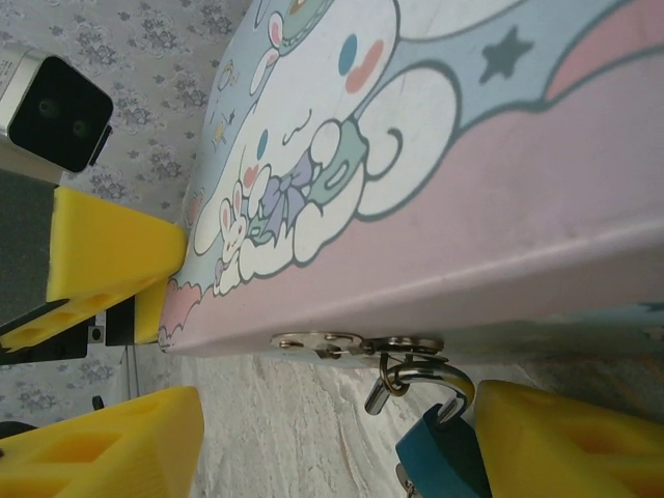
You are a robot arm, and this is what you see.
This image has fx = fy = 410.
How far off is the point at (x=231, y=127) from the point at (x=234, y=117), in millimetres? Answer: Roughly 3 millimetres in a straight line.
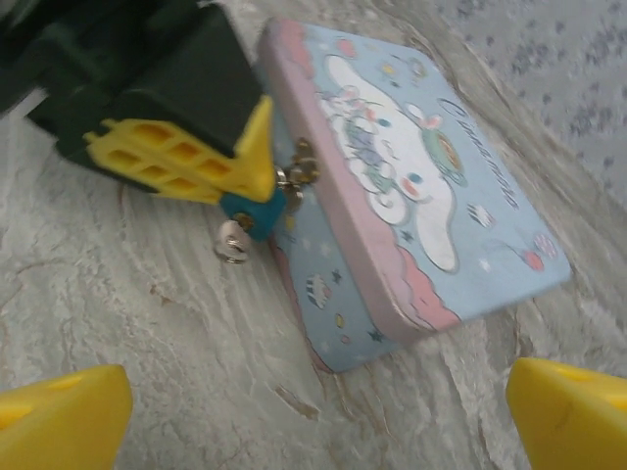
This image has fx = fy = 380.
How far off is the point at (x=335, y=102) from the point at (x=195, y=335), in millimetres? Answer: Roughly 126 millimetres in a straight line.
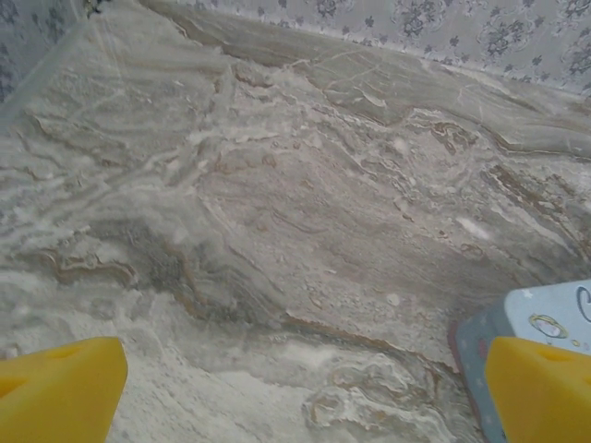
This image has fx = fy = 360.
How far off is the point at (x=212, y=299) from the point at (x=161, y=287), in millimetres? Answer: Roughly 38 millimetres in a straight line.
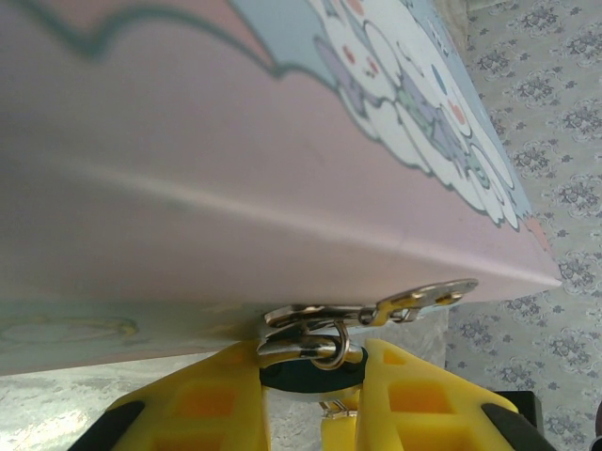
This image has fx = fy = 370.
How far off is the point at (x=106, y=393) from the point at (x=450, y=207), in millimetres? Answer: Roughly 141 millimetres in a straight line.
